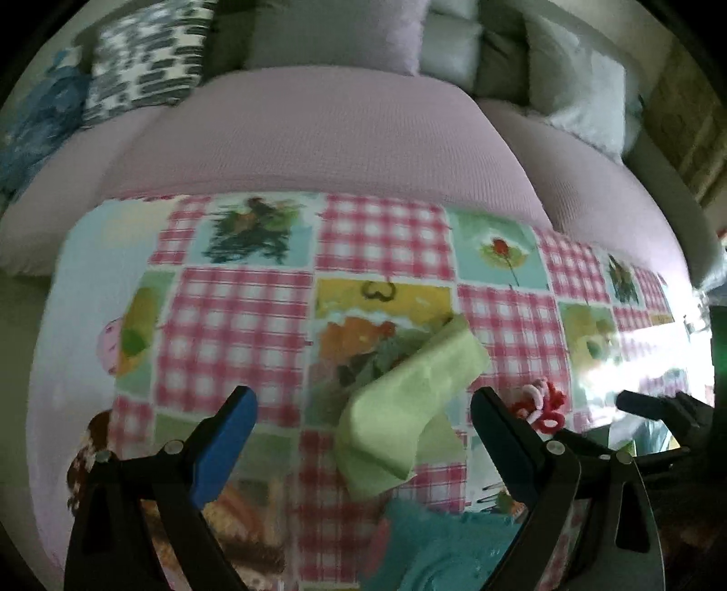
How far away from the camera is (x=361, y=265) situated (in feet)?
0.768

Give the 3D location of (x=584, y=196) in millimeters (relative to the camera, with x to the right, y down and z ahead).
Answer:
(418, -220, 367)

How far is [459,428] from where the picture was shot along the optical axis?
18.9 cm

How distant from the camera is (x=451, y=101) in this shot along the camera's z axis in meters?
0.441

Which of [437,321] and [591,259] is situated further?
[591,259]

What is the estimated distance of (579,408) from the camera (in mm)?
201

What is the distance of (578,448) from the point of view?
111 millimetres

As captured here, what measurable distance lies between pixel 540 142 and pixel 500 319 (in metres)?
0.516

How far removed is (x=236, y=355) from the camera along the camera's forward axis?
191 millimetres

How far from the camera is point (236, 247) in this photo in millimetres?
228

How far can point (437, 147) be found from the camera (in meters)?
0.341

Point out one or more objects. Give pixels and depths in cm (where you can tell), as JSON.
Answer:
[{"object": "patterned cushion", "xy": [144, 58]}, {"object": "patchwork tablecloth", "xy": [254, 318], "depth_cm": 20.5}, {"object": "pink-covered sofa", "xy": [317, 136], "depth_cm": 32.4}, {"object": "light green cloth", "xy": [409, 401], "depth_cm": 17.6}]

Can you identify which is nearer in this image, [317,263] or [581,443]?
[581,443]

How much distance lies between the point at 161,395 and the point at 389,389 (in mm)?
175

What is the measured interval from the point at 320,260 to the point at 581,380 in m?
0.282

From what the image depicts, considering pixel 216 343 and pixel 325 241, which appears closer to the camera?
pixel 216 343

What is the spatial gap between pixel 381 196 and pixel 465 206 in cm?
10.2

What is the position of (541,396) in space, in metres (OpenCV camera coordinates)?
(0.140, 0.065, 0.180)
